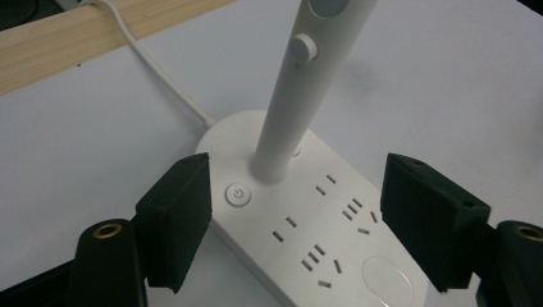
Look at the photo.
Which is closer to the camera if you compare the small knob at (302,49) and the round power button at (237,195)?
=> The small knob
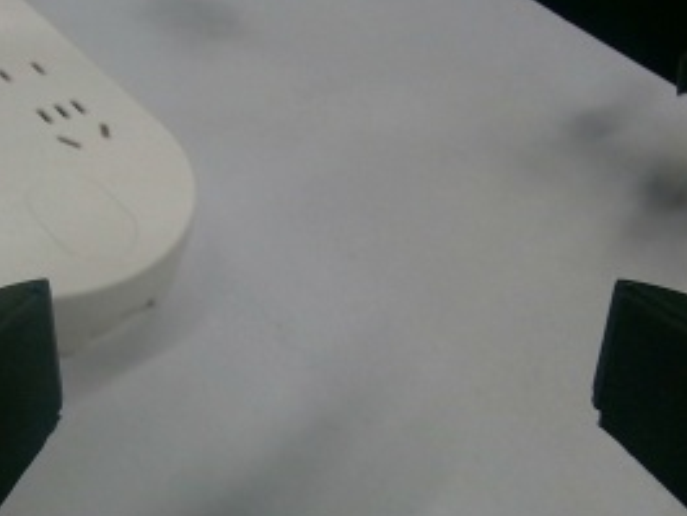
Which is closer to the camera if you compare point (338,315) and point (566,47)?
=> Point (338,315)
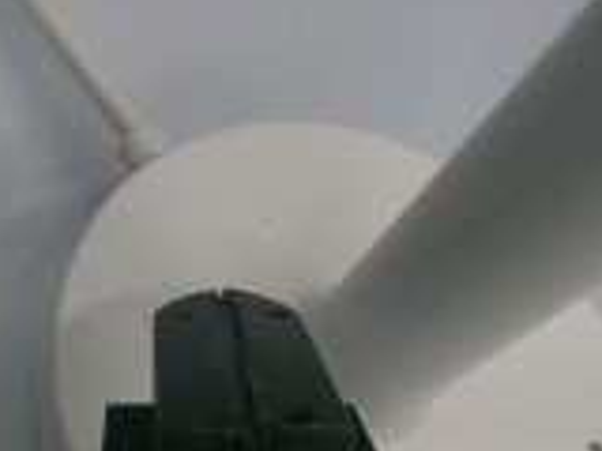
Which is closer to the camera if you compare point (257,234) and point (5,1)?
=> Point (257,234)
